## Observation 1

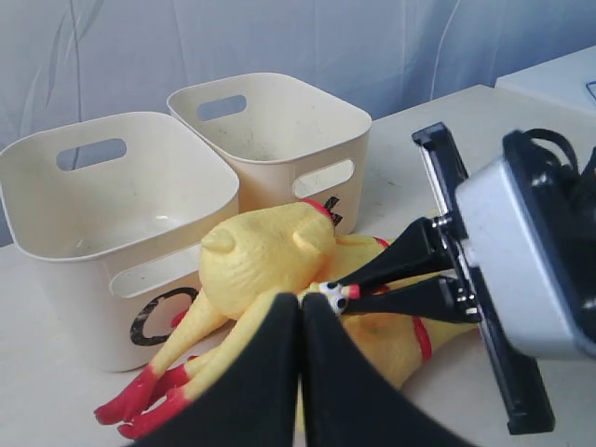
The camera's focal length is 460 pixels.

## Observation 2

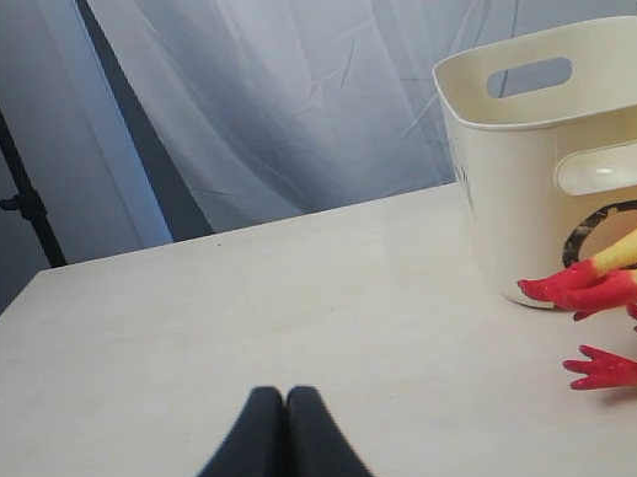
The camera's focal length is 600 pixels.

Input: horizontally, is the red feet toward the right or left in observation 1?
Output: Left
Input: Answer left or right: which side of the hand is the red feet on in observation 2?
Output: Right
